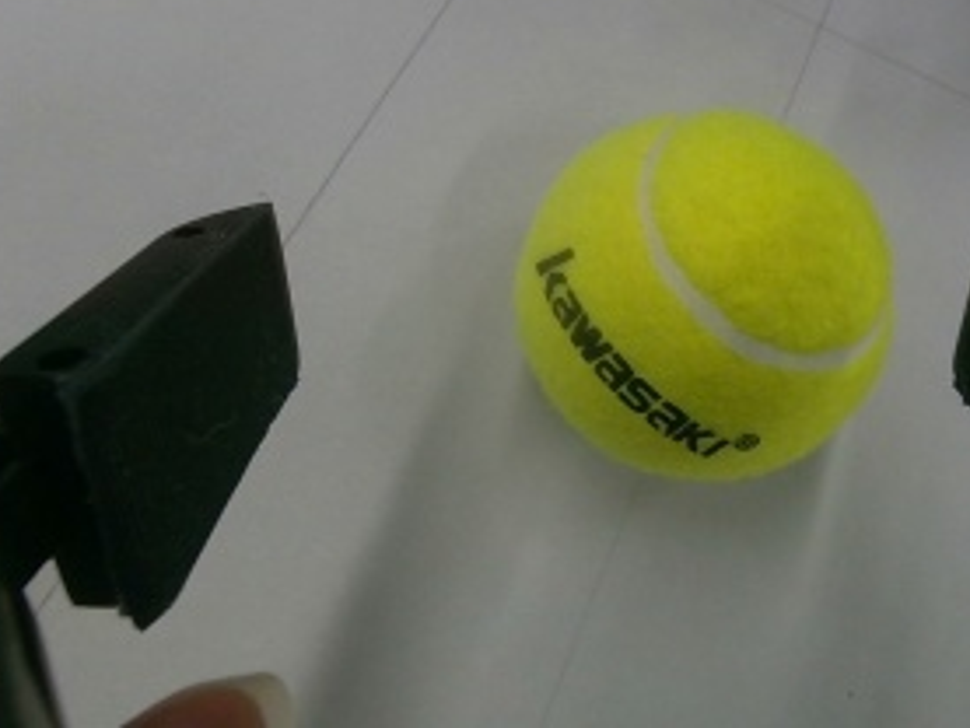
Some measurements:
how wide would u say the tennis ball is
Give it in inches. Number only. 2.4
